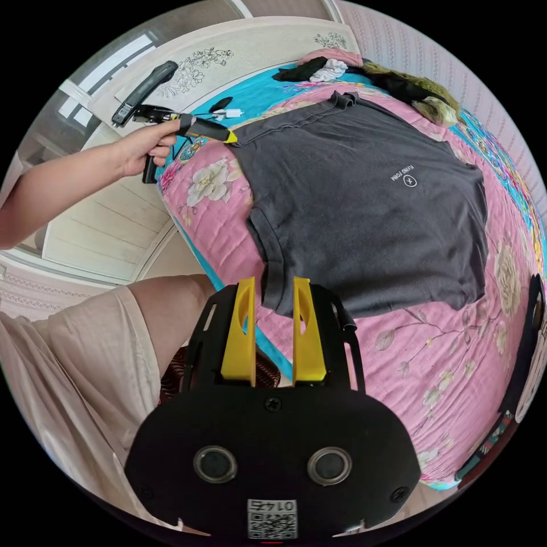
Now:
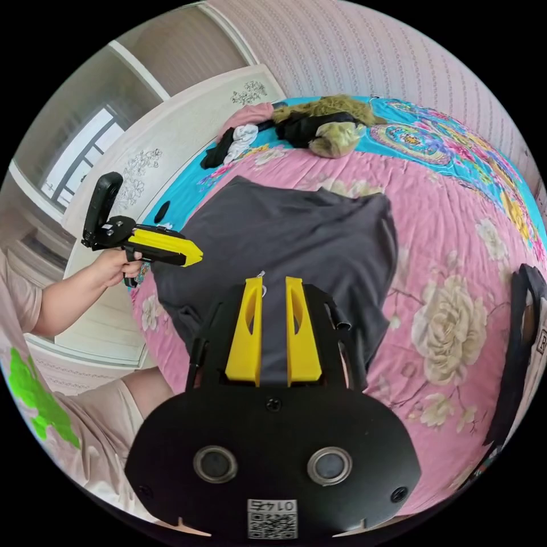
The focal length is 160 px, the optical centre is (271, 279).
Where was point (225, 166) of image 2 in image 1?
[312, 83]
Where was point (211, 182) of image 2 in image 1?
[299, 88]
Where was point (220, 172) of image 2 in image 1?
[307, 85]
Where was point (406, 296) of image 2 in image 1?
[491, 240]
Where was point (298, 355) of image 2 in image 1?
moved
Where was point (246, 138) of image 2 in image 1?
[337, 70]
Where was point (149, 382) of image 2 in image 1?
[175, 288]
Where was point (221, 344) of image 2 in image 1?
on the gripper
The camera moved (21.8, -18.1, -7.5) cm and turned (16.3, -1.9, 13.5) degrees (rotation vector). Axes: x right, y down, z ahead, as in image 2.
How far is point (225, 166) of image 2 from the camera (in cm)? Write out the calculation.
Same point in image 1: (312, 83)
Lens distortion: too large to triangulate
Depth by eye ≈ 61.0 cm
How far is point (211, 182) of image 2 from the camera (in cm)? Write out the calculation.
Same point in image 1: (299, 88)
Lens distortion: too large to triangulate
Depth by eye ≈ 58.2 cm
